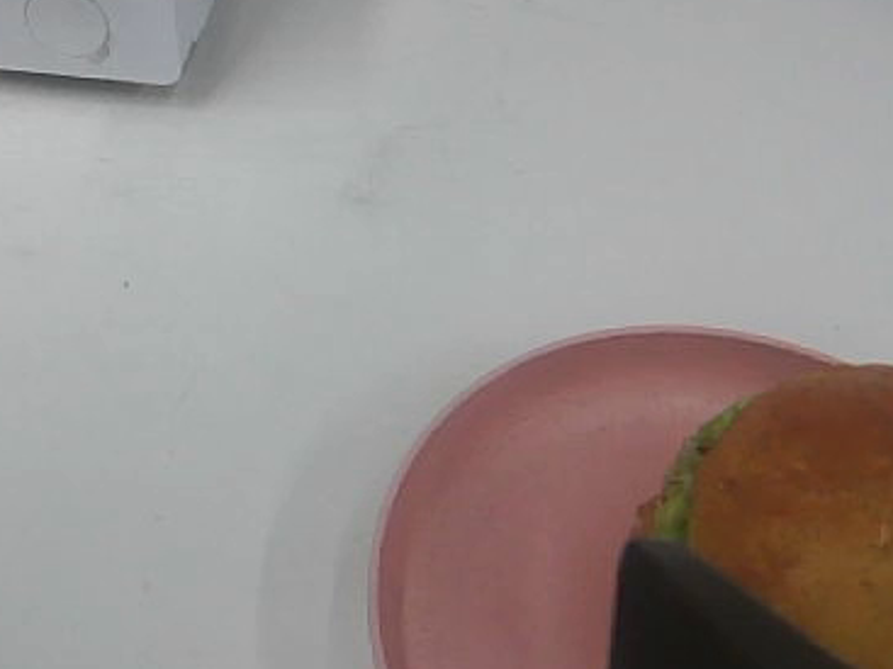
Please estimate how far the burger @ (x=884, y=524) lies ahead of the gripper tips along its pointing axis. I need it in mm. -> 146
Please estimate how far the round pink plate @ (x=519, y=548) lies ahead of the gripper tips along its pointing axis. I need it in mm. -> 232
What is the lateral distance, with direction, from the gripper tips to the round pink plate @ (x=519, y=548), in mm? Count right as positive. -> 83
